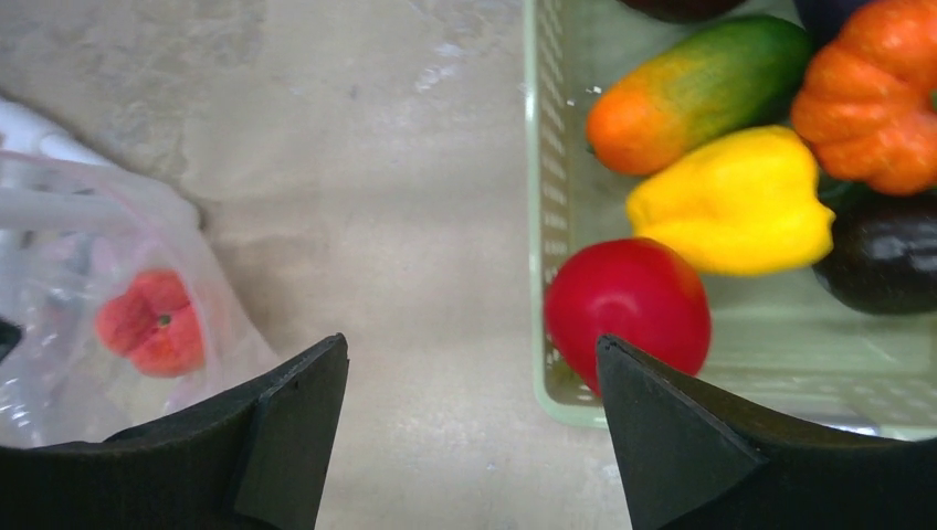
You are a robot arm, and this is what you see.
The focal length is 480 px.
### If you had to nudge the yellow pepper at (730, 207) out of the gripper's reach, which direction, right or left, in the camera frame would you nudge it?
Right.

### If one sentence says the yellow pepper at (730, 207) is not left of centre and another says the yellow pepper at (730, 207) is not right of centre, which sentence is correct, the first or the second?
The first.

